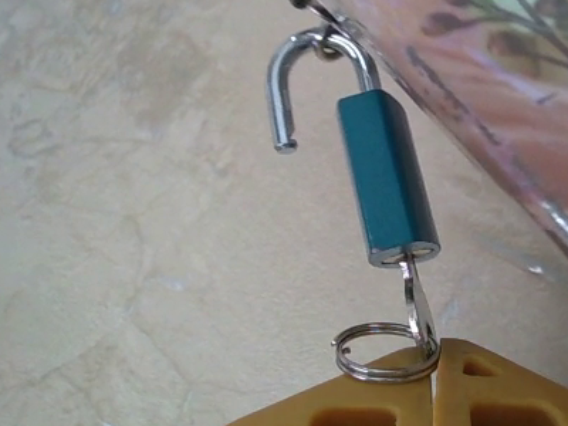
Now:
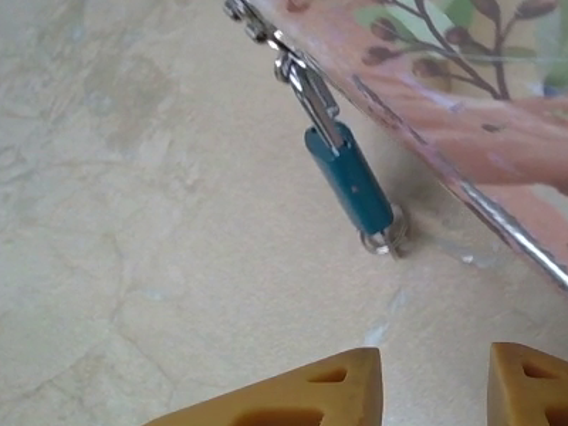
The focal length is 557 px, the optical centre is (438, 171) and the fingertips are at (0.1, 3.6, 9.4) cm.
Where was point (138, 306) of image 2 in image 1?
[156, 295]
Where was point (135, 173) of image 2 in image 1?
[164, 153]
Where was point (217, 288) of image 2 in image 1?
[244, 283]
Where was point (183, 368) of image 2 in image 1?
[201, 368]
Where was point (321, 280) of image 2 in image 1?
[361, 282]
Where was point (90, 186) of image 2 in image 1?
[115, 164]
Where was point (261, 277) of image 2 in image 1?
[294, 274]
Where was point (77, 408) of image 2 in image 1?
[83, 401]
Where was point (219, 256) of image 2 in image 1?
[248, 247]
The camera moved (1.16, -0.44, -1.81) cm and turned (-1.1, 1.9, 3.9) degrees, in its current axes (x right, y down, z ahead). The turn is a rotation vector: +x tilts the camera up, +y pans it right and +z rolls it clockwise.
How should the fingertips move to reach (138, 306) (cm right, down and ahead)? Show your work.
In image 1: (156, 295)
Lens distortion: small
Corrected for the turn = (156, 295) rotated by (1.1, -1.9, -3.9) degrees = (143, 306)
Disparity in x = 143 − 138 = 5 px, too small to triangulate
Depth ≈ 20.0 cm
Right of the camera = (x − centre x) × depth ÷ focal length = (138 − 438) × 20.0 ÷ 557 = -10.8 cm
Down from the camera = (y − centre y) × depth ÷ focal length = (306 − 171) × 20.0 ÷ 557 = 4.8 cm
From the fingertips = (right, down, depth) − fingertips = (-10.8, 4.8, 20.0) − (0.1, 3.6, 9.4) = (-10.9, 1.2, 10.6) cm
Between the fingers? no
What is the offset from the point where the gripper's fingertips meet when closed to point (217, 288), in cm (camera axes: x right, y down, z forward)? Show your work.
In image 1: (244, 283)
Lens distortion: small
Corrected for the turn = (244, 283) rotated by (1.1, -1.9, -3.9) degrees = (232, 287)
Disparity in x = 232 − 217 = 15 px
Pixels from centre = 232 − 438 = -206 px
Depth = (focal length × move right − pixels from centre × move ahead) ÷ disparity = (557 × 1.16 − (-206) × (-1.81)) ÷ 15 = (646.12 − 372.86) ÷ 15 = 273.26 ÷ 15 = 18.2 cm
Right of the camera = (x − centre x) × depth ÷ focal length = (217 − 438) × 18.2 ÷ 557 = -7.2 cm
Down from the camera = (y − centre y) × depth ÷ focal length = (288 − 171) × 18.2 ÷ 557 = 3.8 cm
From the fingertips = (right, down, depth) − fingertips = (-7.2, 3.8, 18.2) − (0.1, 3.6, 9.4) = (-7.3, 0.2, 8.8) cm
Between the fingers? no
